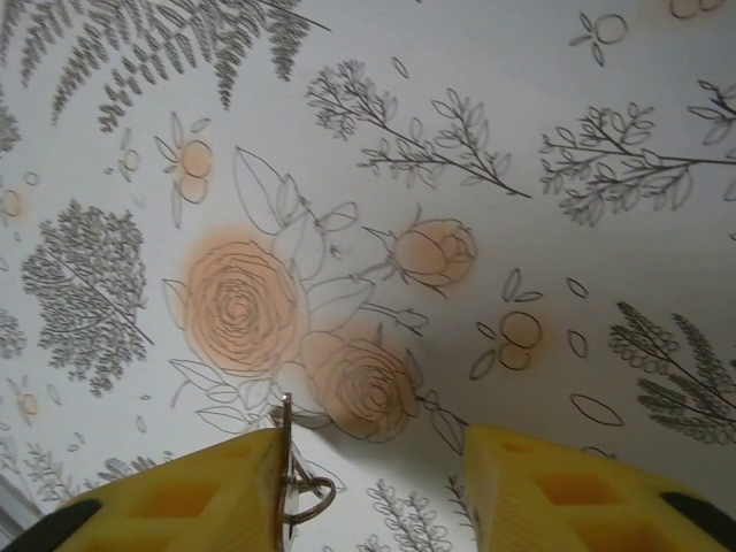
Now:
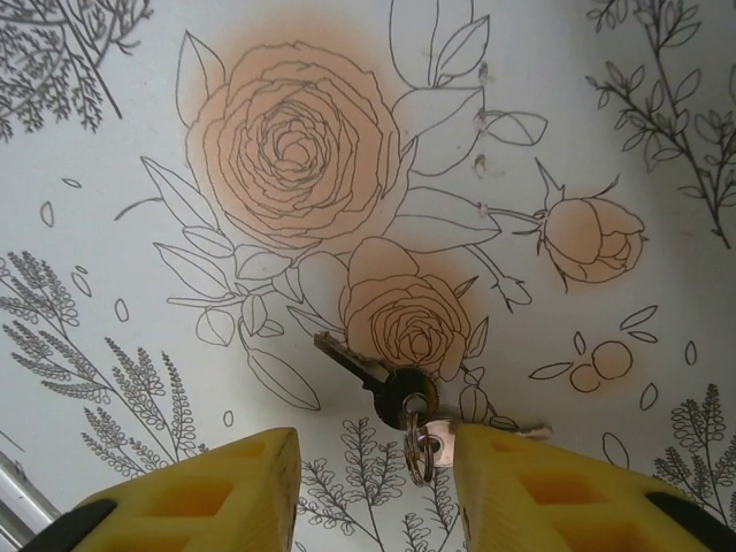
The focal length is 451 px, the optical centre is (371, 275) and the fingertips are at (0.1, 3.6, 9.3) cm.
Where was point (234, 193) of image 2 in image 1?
[220, 354]
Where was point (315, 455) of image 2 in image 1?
[365, 534]
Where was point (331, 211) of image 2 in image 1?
[274, 333]
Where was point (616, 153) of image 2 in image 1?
[406, 191]
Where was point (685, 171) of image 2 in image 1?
[457, 172]
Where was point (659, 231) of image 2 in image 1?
[473, 218]
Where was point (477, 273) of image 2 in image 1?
[379, 320]
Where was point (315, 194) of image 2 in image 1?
[260, 328]
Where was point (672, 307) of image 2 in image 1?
[529, 263]
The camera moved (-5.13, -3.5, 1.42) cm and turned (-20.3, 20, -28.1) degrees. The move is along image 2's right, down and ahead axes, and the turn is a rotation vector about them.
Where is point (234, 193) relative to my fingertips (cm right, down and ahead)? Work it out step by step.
Match in image 1: (220, 354)
Lens distortion: small
Corrected for the turn = (220, 354) rotated by (20.3, -20, 28.1) degrees = (26, 49)
Parallax in x = 26 - 234 = -208 px
Pixels from centre = 26 - 371 = -345 px
Depth = (focal length * move right - pixels from centre * move ahead) / parallax = (451 * (-5.13) - (-345) * 1.42) / (-208) = (-2313.63 - (-489.9)) / (-208) = -1823.73 / (-208) = 8.8 cm
Right of the camera = (x - centre x) * depth / focal length = (234 - 371) * 8.8 / 451 = -2.7 cm
Down from the camera = (y - centre y) * depth / focal length = (193 - 275) * 8.8 / 451 = -1.6 cm
Offset = (right, down, depth) - fingertips = (-2.7, -1.6, 8.8) - (0.1, 3.6, 9.3) = (-2.8, -5.2, -0.5) cm
Between the fingers? no
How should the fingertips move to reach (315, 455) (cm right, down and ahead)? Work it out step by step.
Match in image 1: (365, 534)
Lens distortion: small
Corrected for the turn = (365, 534) rotated by (20.3, -20, 28.1) degrees = (130, 302)
Parallax in x = 130 - 315 = -185 px
Pixels from centre = 130 - 371 = -241 px
Depth = (focal length * move right - pixels from centre * move ahead) / parallax = (451 * (-5.13) - (-241) * 1.42) / (-185) = (-2313.63 - (-342.22)) / (-185) = -1971.41 / (-185) = 10.7 cm
Right of the camera = (x - centre x) * depth / focal length = (315 - 371) * 10.7 / 451 = -1.3 cm
Down from the camera = (y - centre y) * depth / focal length = (455 - 275) * 10.7 / 451 = 4.3 cm
Offset = (right, down, depth) - fingertips = (-1.3, 4.3, 10.7) - (0.1, 3.6, 9.3) = (-1.4, 0.7, 1.4) cm
Between the fingers? maybe
